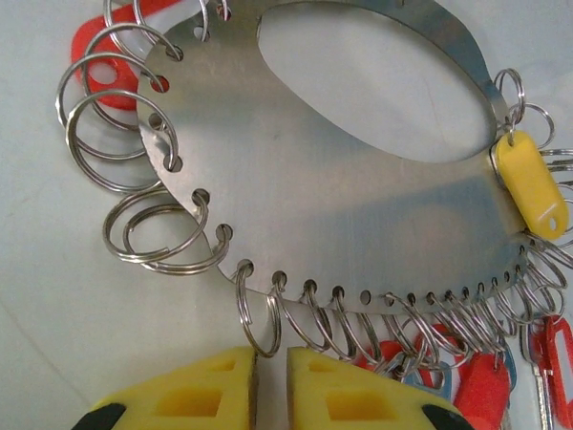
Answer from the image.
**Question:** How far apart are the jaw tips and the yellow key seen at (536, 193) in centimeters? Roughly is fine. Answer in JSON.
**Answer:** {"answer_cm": 13}

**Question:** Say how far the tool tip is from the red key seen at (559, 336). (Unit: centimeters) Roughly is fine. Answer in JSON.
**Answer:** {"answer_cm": 14}

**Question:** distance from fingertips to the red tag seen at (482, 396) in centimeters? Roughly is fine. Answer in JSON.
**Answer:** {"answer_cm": 8}

